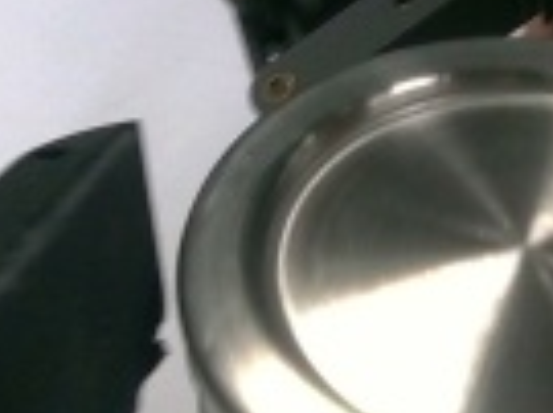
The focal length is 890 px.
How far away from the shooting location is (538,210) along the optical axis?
0.334 ft

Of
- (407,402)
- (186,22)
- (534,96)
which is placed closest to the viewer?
(407,402)

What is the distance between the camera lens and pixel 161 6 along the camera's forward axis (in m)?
0.443

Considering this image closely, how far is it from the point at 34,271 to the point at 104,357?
1.6 centimetres

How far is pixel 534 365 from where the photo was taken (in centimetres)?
8.9

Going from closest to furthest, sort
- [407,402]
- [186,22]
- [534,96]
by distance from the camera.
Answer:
[407,402] < [534,96] < [186,22]

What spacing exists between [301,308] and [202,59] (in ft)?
1.059

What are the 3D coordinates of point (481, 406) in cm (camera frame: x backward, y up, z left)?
(-8.7, -2.0, -2.1)

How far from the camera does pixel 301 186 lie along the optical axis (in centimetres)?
10.9

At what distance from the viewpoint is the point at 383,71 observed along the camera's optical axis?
0.118 metres

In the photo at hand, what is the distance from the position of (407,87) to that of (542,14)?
0.036m

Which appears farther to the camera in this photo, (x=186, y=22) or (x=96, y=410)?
(x=186, y=22)

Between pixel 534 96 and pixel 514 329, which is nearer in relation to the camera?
pixel 514 329

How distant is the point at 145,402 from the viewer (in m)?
0.283

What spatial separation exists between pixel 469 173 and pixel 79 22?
0.356 m

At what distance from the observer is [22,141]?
0.379 metres

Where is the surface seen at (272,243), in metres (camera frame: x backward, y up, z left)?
(-0.104, -0.004, 0.000)

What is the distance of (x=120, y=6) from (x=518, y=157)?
362 mm

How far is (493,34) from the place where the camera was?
0.447 ft

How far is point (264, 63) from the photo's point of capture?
0.497ft

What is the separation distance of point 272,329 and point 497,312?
2.4 cm

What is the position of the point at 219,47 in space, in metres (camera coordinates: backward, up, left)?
(-0.417, 0.071, 0.023)
